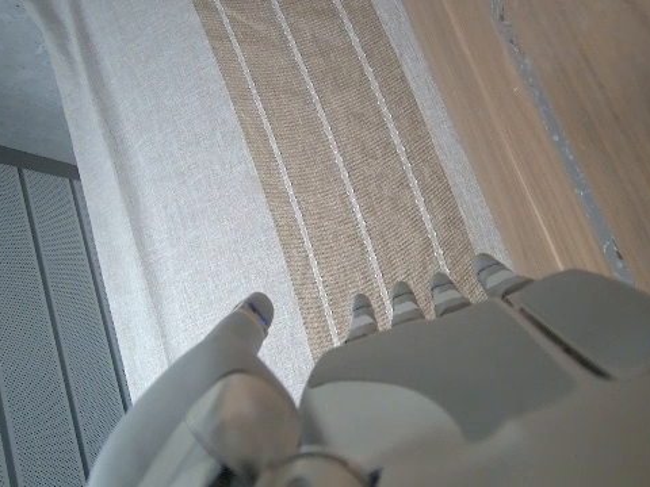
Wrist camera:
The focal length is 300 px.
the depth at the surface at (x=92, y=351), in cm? Estimated at 120.1cm.
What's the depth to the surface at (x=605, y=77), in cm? Close to 16.8cm.
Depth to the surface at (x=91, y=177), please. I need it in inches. Maybe 28.2in.
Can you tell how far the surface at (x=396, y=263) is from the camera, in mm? The surface at (x=396, y=263) sits about 492mm away.
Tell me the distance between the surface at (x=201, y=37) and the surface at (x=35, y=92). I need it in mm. Looks like 833mm.
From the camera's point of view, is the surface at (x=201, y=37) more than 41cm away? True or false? true
